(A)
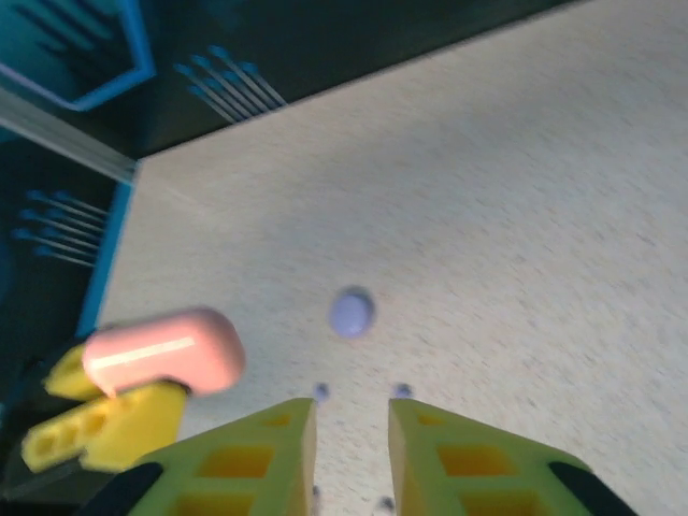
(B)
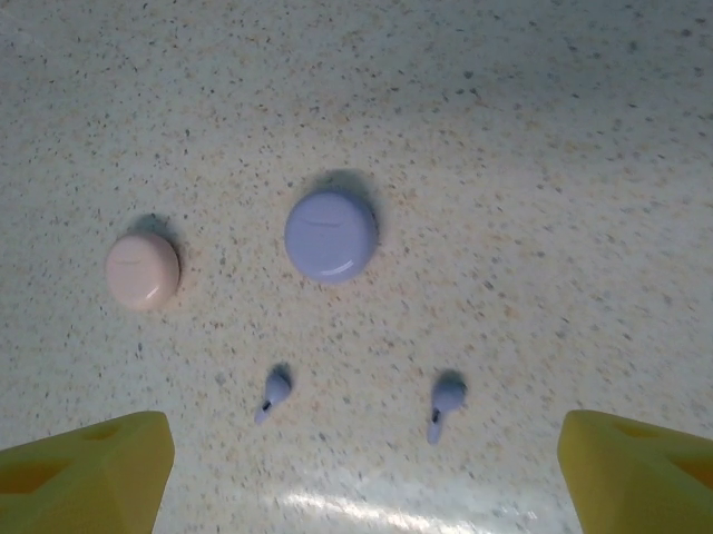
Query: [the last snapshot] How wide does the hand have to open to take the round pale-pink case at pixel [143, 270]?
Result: To fit around the round pale-pink case at pixel [143, 270], the fingers should spread 4.7 cm.
